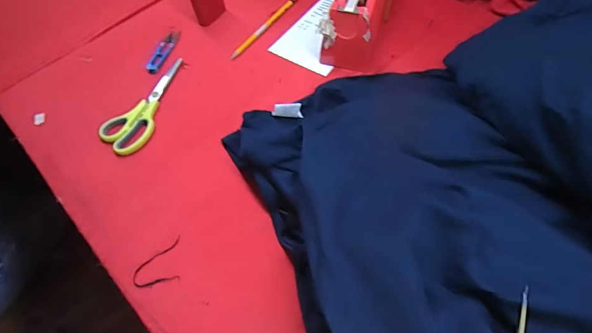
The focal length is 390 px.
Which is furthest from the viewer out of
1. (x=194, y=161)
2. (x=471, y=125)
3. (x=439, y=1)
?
(x=439, y=1)

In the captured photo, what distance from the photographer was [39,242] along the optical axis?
1.309m

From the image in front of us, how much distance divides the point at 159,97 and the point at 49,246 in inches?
41.38

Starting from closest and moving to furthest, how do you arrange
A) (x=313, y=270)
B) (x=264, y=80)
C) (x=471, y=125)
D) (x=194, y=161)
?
(x=313, y=270)
(x=471, y=125)
(x=194, y=161)
(x=264, y=80)

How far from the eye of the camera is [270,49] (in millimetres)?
633

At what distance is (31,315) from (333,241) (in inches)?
52.33

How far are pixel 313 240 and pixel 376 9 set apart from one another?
14.92 inches

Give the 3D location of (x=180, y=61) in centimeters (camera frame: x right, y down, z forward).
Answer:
(-18.5, -16.9, 63.8)

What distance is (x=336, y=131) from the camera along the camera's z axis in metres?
0.466

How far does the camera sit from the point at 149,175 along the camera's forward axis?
1.694 ft

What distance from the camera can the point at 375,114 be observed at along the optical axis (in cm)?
49.5

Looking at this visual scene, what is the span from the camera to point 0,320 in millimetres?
1242

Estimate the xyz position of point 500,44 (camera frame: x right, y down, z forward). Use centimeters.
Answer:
(24.5, -14.6, 46.5)

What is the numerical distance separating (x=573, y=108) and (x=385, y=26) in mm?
352

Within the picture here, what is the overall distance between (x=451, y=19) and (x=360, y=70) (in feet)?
0.636

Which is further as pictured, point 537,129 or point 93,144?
point 93,144

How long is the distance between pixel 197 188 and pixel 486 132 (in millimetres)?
359

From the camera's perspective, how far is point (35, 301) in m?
1.287

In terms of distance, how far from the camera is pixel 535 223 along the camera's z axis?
0.370 m

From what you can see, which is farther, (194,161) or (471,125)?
(194,161)

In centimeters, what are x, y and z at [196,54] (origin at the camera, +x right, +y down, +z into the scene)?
(-16.1, -18.0, 64.1)

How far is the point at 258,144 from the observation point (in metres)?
0.458

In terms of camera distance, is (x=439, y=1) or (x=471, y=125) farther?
(x=439, y=1)
